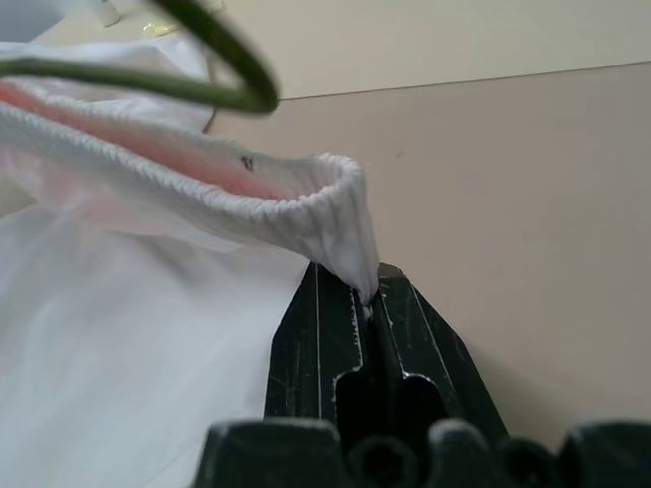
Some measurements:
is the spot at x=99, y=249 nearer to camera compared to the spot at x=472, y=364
No
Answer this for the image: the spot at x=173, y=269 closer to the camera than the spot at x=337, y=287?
No
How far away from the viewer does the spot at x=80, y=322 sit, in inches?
7.5 inches
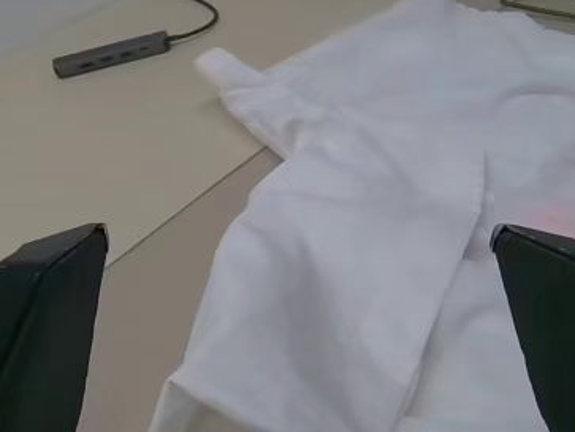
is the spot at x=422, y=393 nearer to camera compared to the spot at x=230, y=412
No
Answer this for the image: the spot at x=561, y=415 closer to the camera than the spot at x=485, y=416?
Yes
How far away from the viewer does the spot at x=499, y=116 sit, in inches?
15.8 inches
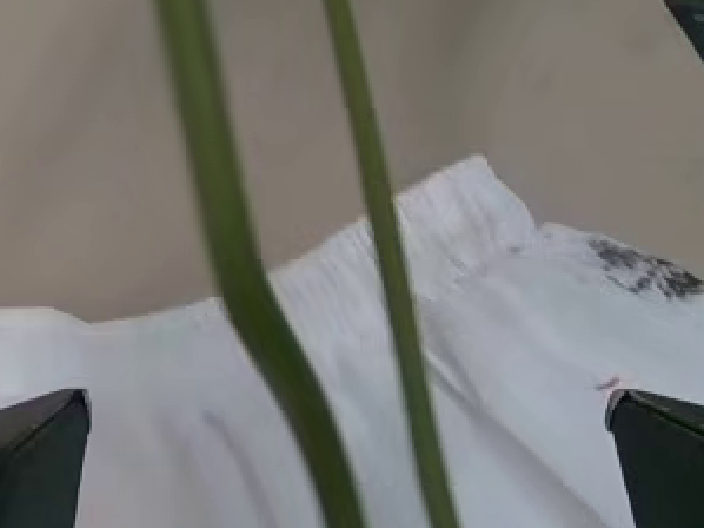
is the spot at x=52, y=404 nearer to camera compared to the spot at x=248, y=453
Yes
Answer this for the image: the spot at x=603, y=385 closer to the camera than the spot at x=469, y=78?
Yes
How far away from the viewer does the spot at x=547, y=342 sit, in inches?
9.2 inches
